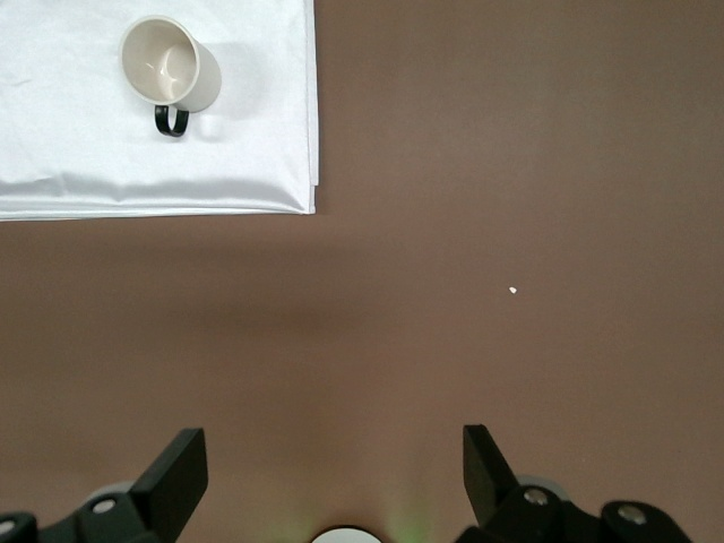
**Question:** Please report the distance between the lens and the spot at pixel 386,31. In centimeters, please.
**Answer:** Depth: 55.6 centimeters.

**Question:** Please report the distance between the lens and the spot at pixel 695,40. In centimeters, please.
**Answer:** Depth: 54.2 centimeters.

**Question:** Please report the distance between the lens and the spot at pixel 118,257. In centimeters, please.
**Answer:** Depth: 62.7 centimeters.

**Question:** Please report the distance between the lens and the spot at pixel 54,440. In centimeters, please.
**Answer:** Depth: 69.0 centimeters.

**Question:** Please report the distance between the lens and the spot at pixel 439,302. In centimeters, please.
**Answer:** Depth: 62.0 centimeters.

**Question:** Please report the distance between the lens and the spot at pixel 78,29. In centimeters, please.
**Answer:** Depth: 57.3 centimeters.

